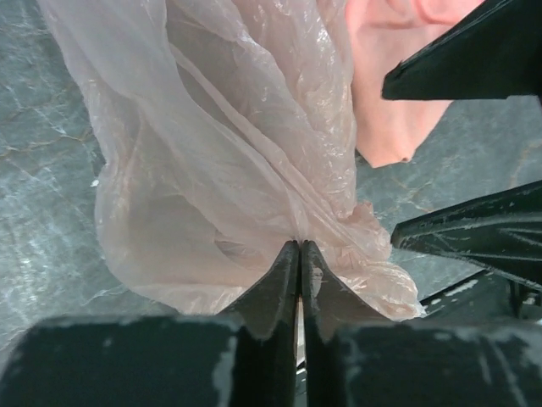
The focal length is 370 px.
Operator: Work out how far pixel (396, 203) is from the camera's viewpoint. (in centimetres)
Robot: Approx. 31.4 cm.
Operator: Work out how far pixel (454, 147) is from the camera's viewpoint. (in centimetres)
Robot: Approx. 34.3 cm.
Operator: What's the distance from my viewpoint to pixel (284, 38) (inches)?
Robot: Approx. 6.8 in.
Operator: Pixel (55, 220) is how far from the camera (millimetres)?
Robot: Approx. 215 mm.
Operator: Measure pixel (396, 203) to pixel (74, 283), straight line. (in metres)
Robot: Approx. 0.246 m.
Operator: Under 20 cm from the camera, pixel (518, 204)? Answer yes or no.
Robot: Yes.
